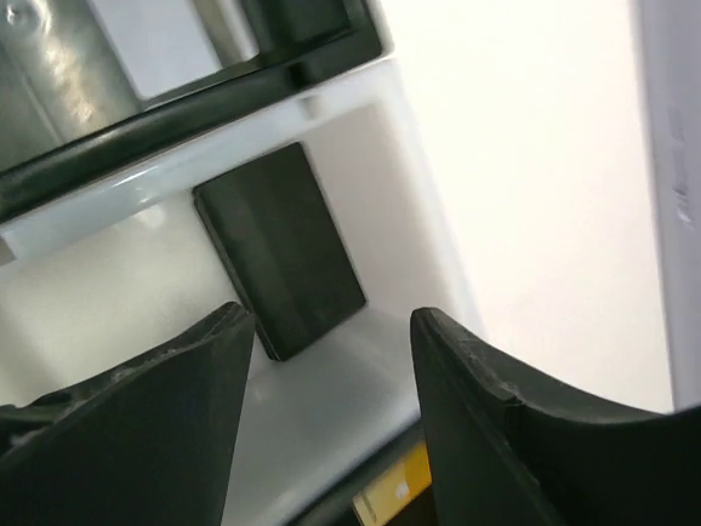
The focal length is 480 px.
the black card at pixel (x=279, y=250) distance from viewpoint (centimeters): 21.4
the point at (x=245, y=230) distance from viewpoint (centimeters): 20.5
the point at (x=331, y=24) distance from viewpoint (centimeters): 14.7
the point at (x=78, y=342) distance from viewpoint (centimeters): 18.4
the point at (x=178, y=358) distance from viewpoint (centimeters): 9.3
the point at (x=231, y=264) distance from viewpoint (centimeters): 20.5
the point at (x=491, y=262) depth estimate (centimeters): 29.4
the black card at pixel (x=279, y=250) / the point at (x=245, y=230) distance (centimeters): 1.8
